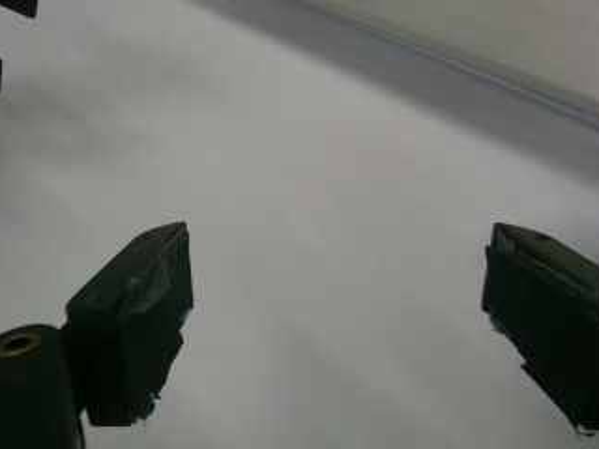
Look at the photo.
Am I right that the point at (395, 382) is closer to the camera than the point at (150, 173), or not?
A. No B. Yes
B.
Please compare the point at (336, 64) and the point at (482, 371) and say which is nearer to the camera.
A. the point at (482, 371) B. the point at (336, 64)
A.
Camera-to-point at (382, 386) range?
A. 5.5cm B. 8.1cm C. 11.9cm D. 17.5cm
D.
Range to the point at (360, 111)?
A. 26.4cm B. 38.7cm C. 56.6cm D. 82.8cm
A.
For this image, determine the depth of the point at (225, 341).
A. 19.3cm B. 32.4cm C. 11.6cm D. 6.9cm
A.
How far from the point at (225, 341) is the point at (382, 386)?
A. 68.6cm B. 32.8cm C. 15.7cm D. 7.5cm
D.
